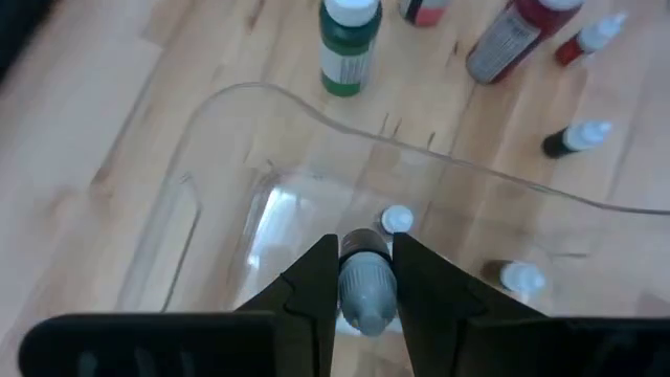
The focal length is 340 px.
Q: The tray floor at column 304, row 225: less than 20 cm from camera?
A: Nope
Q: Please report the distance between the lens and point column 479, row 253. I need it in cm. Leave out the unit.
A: 24.3
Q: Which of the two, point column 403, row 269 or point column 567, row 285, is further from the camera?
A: point column 567, row 285
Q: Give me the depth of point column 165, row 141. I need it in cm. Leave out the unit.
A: 24.8
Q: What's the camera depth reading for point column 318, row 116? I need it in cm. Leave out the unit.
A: 25.3
